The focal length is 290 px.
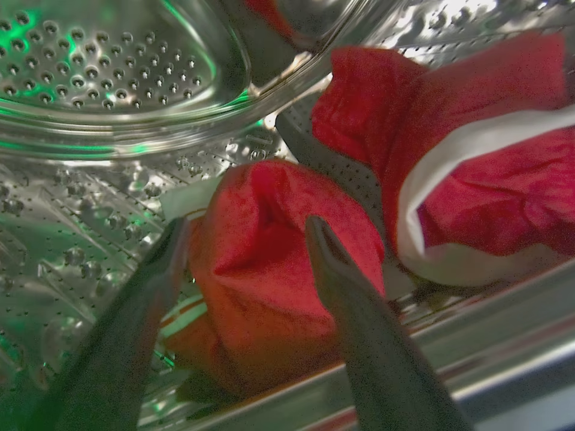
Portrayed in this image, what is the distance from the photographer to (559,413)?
118mm

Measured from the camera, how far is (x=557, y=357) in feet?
0.409

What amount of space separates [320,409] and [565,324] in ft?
0.347

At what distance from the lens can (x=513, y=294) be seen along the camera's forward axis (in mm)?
143

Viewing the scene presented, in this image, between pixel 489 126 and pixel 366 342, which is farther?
pixel 489 126

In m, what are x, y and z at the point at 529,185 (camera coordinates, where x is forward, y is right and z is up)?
(0.165, 0.126, 0.016)

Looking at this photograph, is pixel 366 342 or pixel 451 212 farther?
pixel 451 212

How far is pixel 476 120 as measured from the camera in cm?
17.5

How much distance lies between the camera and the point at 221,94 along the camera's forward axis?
12.85 inches

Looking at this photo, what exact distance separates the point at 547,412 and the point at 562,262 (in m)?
0.063

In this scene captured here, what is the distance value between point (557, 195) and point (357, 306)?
0.148 meters

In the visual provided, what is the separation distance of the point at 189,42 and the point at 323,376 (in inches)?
11.78

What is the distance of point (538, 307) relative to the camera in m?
0.136

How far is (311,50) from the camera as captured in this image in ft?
1.061

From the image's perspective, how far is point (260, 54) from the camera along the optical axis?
12.09 inches

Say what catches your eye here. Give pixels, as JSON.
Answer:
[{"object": "drum", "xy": [50, 65]}, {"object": "clothes", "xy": [260, 288]}]

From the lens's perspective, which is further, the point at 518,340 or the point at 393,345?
the point at 518,340

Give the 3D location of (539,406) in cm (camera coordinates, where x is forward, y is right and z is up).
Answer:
(12.1, 9.7, -7.4)
